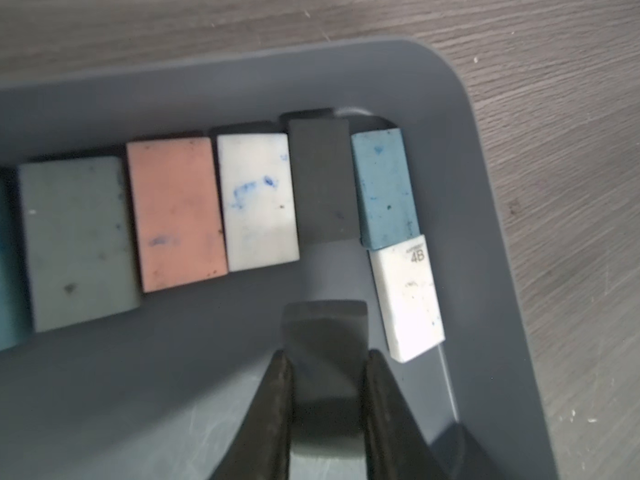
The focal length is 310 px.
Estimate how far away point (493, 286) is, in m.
0.115
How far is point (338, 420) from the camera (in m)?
0.077
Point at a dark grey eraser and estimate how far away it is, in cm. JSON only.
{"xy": [319, 138], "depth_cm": 11.7}
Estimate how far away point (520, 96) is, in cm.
17.6
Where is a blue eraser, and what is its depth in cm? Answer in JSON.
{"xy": [386, 202], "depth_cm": 12.5}
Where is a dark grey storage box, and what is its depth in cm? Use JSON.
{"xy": [121, 396], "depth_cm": 9.7}
